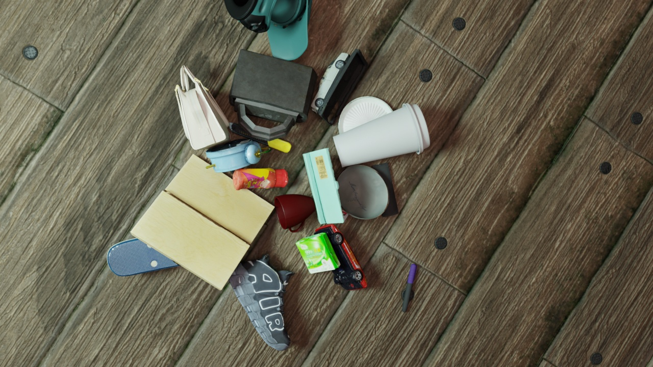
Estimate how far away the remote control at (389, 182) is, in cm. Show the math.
Opposite edges: (380, 163), (391, 215)
Physical size across the line of sight ≈ 14.2 cm
Size in pixels = √((391 − 380)² + (215 − 163)²) = 53 px
Focal length ≈ 470 px
Depth = focal length × physical size / size in pixels = 470 × 14.2 / 53 = 125.9 cm
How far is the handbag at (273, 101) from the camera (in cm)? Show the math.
Opposite edges: (281, 59), (260, 139)
Physical size across the line of sight ≈ 20.6 cm
Size in pixels = √((281 − 260)² + (139 − 59)²) = 83 px
Depth = focal length × physical size / size in pixels = 470 × 20.6 / 83 = 116.7 cm
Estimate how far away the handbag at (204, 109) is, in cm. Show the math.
Opposite edges: (183, 65), (212, 146)
Physical size across the line of sight ≈ 20.2 cm
Size in pixels = √((212 − 183)² + (146 − 65)²) = 86 px
Depth = focal length × physical size / size in pixels = 470 × 20.2 / 86 = 110.4 cm
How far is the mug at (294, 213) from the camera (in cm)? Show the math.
Opposite edges: (274, 208), (315, 208)
Physical size across the line of sight ≈ 10.4 cm
Size in pixels = 315 − 274 = 41 px
Depth = focal length × physical size / size in pixels = 470 × 10.4 / 41 = 119.2 cm
